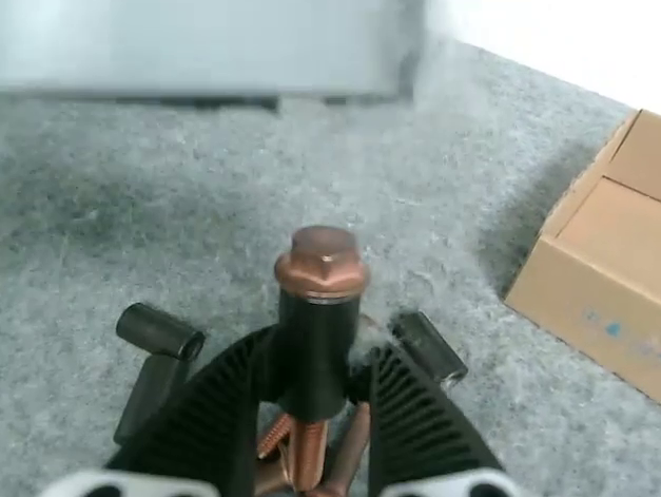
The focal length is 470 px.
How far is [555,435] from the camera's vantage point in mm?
198

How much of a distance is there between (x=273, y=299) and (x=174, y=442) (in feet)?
0.51

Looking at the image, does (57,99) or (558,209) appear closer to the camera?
(558,209)

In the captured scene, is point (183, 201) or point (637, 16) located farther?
point (637, 16)

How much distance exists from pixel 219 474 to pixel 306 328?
0.03 m

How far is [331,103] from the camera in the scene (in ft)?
1.21

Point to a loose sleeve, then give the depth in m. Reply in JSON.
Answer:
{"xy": [160, 329], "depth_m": 0.210}

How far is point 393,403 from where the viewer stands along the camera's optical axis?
0.10m

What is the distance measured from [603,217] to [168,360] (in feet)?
0.87

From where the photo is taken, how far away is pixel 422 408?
0.09 m

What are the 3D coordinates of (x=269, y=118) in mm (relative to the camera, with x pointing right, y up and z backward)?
(-45, 95, -350)

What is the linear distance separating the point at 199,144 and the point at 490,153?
0.668 feet

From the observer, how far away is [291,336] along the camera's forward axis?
0.355 feet

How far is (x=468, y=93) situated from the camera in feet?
1.30

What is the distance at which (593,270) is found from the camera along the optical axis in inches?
7.78

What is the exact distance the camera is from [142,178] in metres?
0.29

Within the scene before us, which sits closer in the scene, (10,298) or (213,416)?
(213,416)

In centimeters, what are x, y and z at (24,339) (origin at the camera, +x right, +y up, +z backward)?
(-13.8, -4.1, -21.8)
